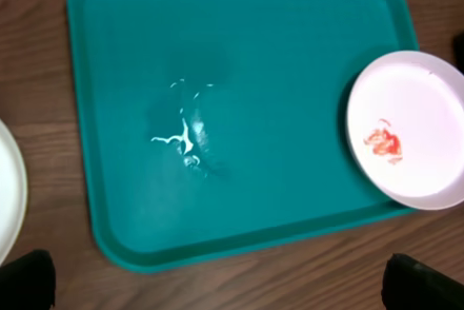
Please tell me how far I should go up or down in the gripper's frame to center on the turquoise tray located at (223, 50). Use cm.
up: 0.4
Forward distance along the approach axis, fingertips to the round white plate located at (418, 118)? Use cm. Just the number.
31.9
fingertips to the turquoise tray, forward component along the approach axis only? Use cm. Just the number.
30.7
Determine the left-right offset of the round white plate located at (418, 118) from the fingertips. Use cm.
right: 24.4
